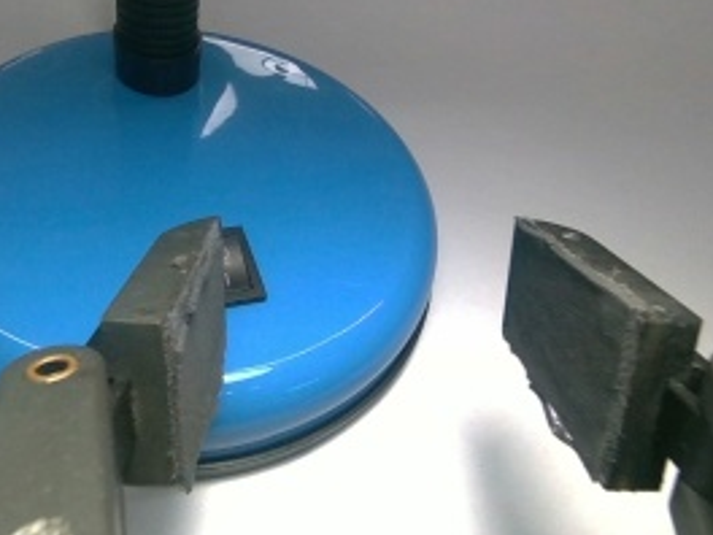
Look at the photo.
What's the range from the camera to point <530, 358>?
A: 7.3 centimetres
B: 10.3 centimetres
B
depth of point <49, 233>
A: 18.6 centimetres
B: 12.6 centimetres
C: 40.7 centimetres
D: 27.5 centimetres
B
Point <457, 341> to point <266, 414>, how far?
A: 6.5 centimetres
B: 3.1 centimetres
A
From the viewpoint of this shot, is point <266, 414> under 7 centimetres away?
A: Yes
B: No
B
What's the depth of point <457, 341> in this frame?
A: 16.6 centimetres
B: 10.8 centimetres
A
